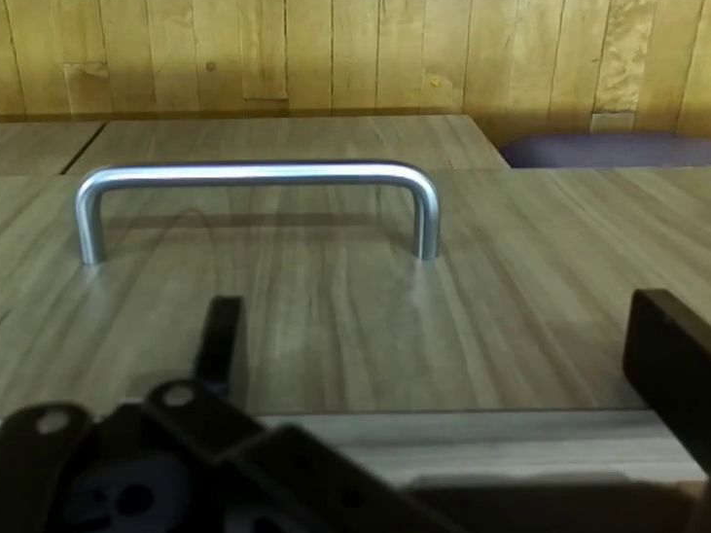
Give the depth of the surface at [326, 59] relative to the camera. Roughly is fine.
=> 909 mm, roughly.
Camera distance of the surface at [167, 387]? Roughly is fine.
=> Around 116 mm.
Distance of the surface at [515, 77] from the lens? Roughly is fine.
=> Approximately 935 mm.
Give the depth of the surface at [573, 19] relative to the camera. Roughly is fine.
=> 909 mm.
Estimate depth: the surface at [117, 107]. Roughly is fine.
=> The camera is 913 mm from the surface at [117, 107].
